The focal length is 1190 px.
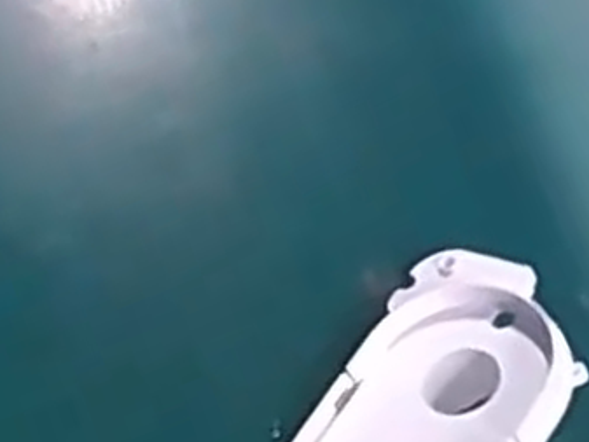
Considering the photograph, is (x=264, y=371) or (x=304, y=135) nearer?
(x=264, y=371)

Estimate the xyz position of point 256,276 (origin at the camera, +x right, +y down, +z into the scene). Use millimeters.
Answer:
(-13, 19, 403)

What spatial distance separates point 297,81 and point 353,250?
72 millimetres

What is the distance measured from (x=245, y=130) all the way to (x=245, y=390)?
100 mm

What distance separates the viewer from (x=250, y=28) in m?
0.452

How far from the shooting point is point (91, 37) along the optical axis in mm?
440

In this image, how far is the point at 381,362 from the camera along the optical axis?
15.01 inches

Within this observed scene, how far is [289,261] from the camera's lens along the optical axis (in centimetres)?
40.7

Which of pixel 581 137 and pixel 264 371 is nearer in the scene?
pixel 264 371

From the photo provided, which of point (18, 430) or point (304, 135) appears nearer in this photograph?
point (18, 430)

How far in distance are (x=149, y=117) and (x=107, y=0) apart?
0.053m

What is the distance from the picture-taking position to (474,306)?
0.383m

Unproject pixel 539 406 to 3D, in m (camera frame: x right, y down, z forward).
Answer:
(0.067, 0.051, 0.344)

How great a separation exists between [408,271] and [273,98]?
8.3 centimetres

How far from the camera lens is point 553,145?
43.8 cm

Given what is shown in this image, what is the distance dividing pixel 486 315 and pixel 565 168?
79 mm

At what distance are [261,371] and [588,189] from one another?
134 millimetres

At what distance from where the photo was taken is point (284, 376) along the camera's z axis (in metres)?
0.385

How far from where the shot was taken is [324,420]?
37.4cm

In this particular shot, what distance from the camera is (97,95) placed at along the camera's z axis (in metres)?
0.431

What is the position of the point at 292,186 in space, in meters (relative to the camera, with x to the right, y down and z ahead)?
(-0.001, -0.012, 0.422)
